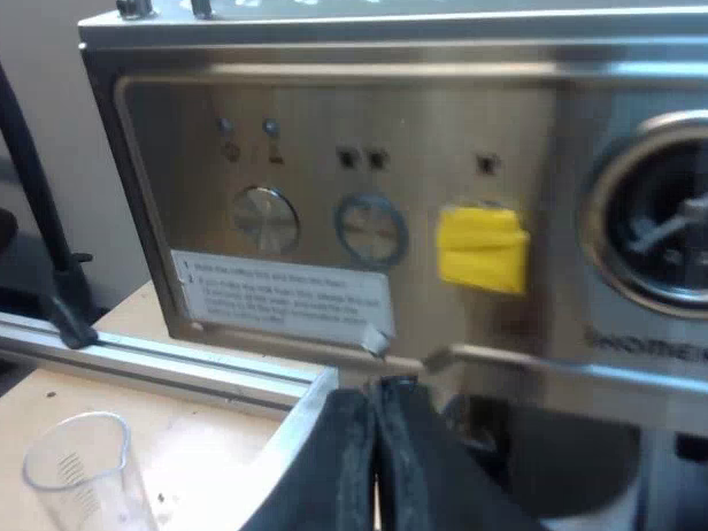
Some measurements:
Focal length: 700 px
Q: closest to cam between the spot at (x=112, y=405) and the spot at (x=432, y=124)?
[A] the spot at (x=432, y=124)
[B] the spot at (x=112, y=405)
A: A
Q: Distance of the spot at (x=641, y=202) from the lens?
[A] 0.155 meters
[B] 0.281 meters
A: A
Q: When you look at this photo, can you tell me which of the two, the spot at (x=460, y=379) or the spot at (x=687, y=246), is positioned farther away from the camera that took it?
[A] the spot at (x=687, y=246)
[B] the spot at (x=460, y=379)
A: B
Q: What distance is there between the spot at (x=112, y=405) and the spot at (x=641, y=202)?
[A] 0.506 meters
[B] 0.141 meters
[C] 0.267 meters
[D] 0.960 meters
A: A
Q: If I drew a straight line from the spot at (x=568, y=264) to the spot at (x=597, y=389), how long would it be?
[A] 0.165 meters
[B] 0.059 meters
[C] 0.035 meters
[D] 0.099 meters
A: C
